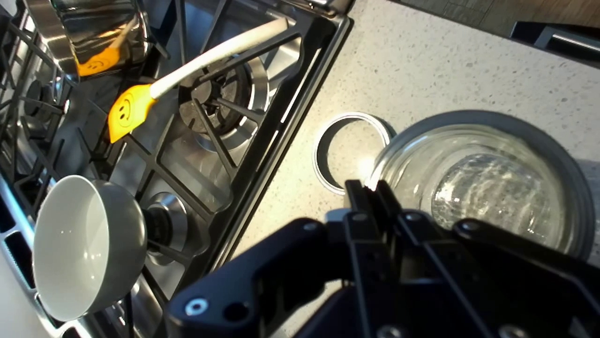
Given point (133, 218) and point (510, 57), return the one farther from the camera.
Point (133, 218)
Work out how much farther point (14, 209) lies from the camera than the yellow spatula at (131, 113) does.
Roughly 161mm
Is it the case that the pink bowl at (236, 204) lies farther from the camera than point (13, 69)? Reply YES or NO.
No pink bowl in view
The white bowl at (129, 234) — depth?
Roughly 421mm
